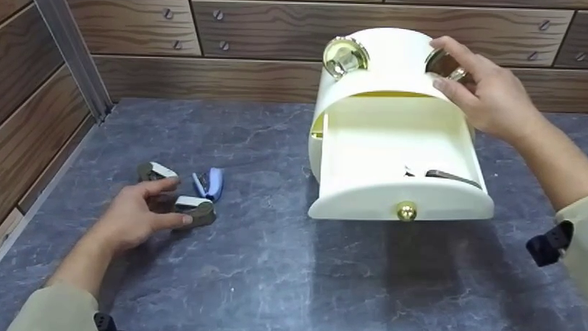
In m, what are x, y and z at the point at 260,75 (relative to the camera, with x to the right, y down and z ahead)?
(-0.069, -0.191, 0.830)

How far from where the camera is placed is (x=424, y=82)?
48.1 centimetres

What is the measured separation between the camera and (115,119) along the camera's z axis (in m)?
0.86

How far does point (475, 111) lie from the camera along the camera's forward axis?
438 millimetres

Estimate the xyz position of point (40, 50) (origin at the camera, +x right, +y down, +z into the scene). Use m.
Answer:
(-0.453, -0.210, 0.753)

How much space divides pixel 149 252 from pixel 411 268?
0.39m

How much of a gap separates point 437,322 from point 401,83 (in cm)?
31.9

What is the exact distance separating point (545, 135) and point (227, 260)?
1.511 feet

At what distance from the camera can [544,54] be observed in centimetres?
70.4

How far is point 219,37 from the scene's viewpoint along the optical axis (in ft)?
2.53

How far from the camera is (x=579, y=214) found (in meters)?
0.35

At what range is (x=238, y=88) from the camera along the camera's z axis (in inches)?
33.65

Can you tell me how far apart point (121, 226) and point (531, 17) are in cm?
75.1

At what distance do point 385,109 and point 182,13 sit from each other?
439 millimetres

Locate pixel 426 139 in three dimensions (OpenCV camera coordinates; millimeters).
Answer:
(177, -35, 505)

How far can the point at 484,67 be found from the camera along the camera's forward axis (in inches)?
17.16

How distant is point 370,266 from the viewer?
58.7cm
